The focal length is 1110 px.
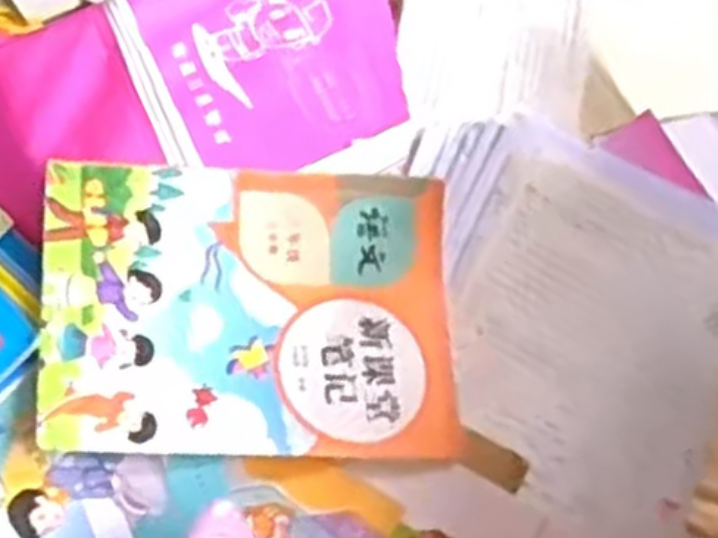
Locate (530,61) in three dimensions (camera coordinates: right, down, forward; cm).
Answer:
(12.9, -15.9, 86.2)

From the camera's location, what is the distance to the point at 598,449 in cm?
75.3

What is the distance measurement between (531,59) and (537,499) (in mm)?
334

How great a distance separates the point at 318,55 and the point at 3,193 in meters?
0.236

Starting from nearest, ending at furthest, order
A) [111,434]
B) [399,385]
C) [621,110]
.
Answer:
[111,434]
[399,385]
[621,110]

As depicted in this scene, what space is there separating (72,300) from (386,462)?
0.216 meters

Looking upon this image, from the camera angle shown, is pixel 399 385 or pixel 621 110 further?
pixel 621 110

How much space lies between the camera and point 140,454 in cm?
64.0

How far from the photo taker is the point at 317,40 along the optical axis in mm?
775

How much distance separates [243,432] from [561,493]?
216 millimetres

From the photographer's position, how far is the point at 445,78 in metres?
0.848

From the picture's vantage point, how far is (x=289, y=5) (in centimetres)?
78.8

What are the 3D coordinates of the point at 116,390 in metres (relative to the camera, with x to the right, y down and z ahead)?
(-0.144, 0.073, 0.650)

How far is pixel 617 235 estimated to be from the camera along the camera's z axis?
0.784 m

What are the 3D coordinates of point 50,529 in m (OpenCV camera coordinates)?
(-0.176, 0.149, 0.619)

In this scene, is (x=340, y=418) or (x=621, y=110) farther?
(x=621, y=110)

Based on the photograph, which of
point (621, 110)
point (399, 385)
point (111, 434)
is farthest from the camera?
point (621, 110)

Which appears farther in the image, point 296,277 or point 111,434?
point 296,277

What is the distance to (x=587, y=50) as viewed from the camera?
2.866 feet

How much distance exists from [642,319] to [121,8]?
1.364ft

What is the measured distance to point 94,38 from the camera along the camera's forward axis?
735mm

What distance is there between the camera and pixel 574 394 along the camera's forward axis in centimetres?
76.0

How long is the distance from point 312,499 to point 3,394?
194 millimetres
